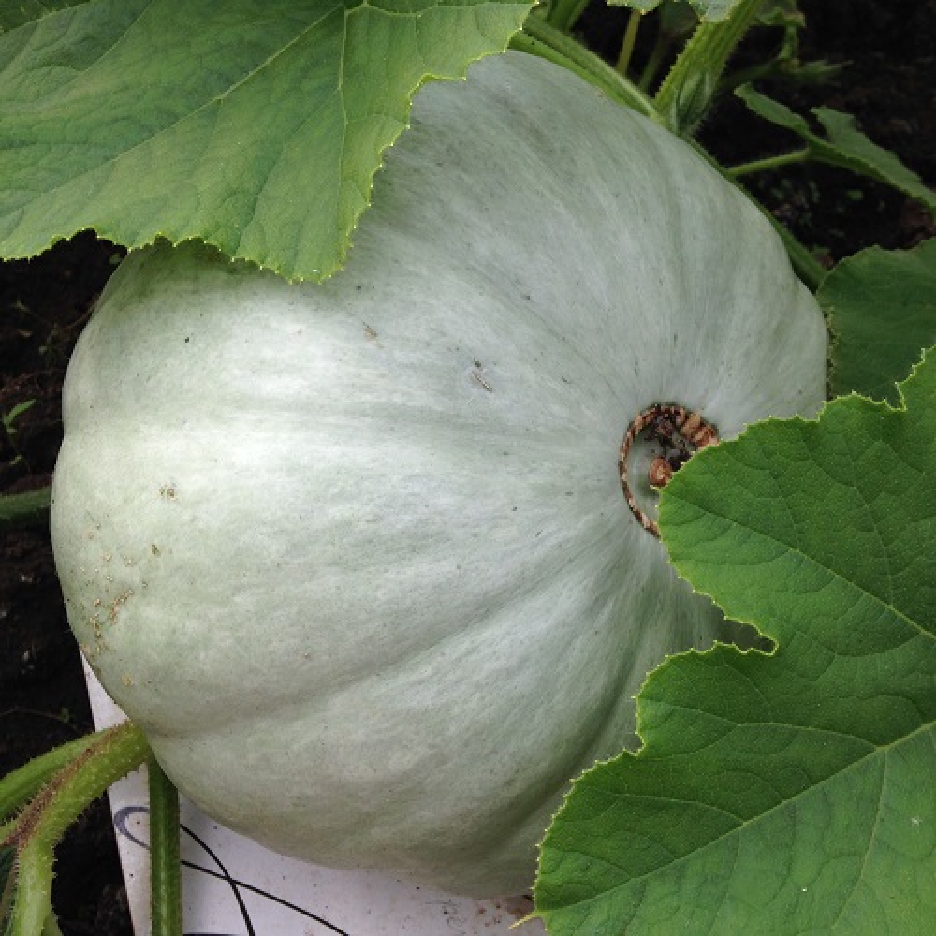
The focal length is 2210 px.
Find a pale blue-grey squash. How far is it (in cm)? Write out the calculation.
Location: (420, 480)
Edges: (195, 802), (667, 135)
Size in the image = sqrt((667 - 195)^2 + (802 - 135)^2) = 817 px
Actual size ≈ 33.0 cm
Depth = focal length * actual size / size in the image = 2210 * 33.0 / 817 = 89.3 cm
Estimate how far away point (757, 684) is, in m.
0.84
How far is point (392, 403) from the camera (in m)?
0.87
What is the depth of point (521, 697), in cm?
89.0
